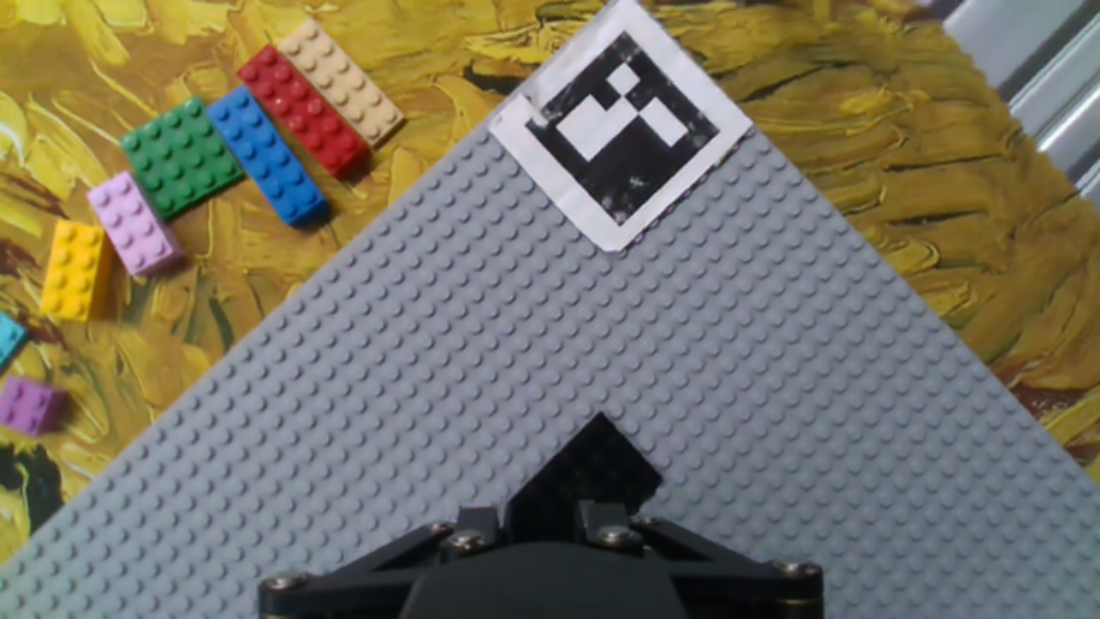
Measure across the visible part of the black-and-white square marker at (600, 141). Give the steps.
True size ≈ 7.2 cm
Endpoints: (547, 191), (690, 58)
Size in pixels = √((690 − 547)² + (191 − 58)²) = 195 px
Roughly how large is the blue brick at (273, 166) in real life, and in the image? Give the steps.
True size ≈ 5.1 cm
Endpoints: (224, 98), (311, 219)
Size in pixels = √((311 − 224)² + (219 − 98)²) = 149 px
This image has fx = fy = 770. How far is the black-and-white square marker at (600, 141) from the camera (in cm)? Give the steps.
Depth = focal length × true size / size in pixels = 770 × 7.2 / 195 = 28.4 cm
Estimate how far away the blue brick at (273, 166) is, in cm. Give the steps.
Depth = focal length × true size / size in pixels = 770 × 5.1 / 149 = 26.4 cm
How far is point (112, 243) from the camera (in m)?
0.266
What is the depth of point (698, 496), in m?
0.274
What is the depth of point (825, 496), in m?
0.277
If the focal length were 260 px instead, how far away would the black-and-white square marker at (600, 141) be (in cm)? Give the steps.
Depth = focal length × true size / size in pixels = 260 × 7.2 / 195 = 9.6 cm
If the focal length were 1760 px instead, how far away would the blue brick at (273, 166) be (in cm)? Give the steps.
Depth = focal length × true size / size in pixels = 1760 × 5.1 / 149 = 60.2 cm
